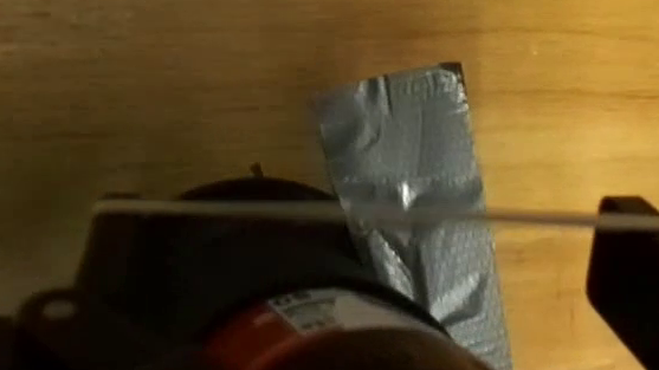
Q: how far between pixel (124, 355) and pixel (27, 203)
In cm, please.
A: 14.9 cm.
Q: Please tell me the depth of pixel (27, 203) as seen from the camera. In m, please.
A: 0.238 m.
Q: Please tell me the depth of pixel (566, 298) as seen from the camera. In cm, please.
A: 29.5 cm.
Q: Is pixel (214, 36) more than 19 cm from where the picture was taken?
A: Yes.
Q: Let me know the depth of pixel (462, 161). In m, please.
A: 0.277 m.
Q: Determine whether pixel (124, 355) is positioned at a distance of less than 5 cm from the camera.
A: No.
